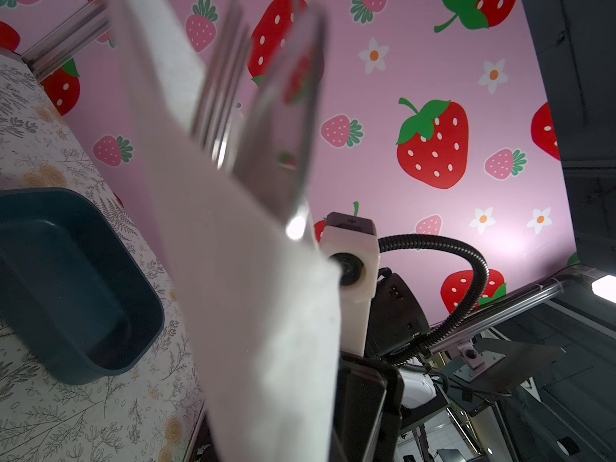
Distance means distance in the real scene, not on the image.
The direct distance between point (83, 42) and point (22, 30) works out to 92 mm.
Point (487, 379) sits 637 mm from the camera.
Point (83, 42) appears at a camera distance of 532 mm.
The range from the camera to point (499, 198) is 676 mm.
